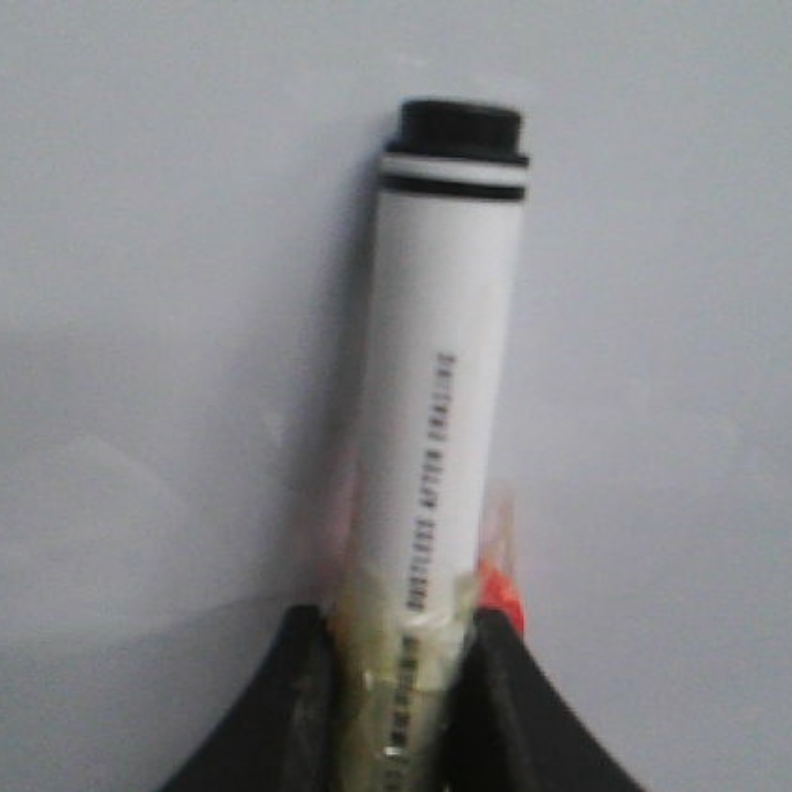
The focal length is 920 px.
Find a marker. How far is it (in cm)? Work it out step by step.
Location: (455, 167)
Endpoints: (359, 496), (482, 510)
Apparent span = √((482 − 359)² + (510 − 496)²) = 124 px
Physical span ≈ 1.3 cm
Distance = focal length × physical span ÷ apparent span = 920 × 1.3 ÷ 124 = 9.6 cm
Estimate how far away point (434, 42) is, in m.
0.098
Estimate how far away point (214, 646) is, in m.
0.132
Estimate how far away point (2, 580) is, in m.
0.117
